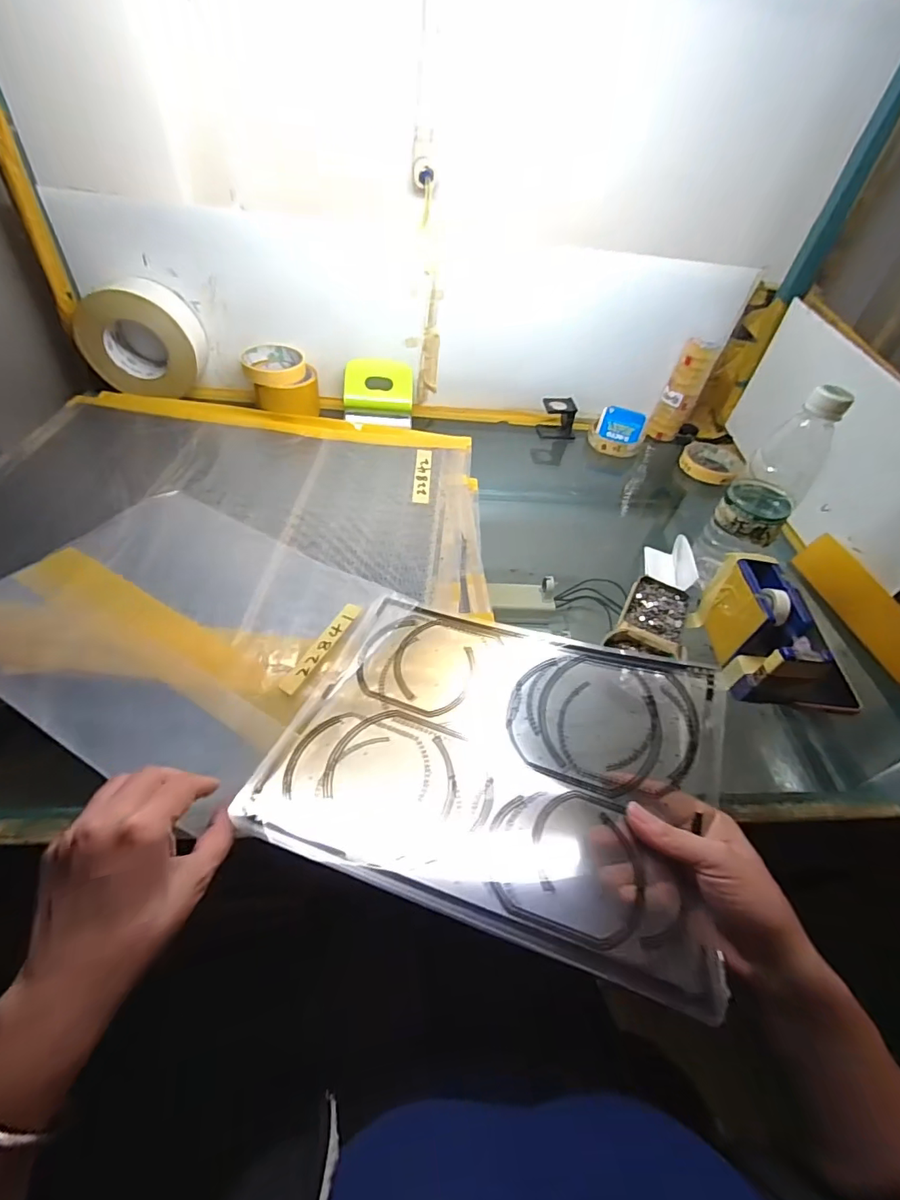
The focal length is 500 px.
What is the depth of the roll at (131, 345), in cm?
67.2
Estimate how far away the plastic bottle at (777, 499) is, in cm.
51.1
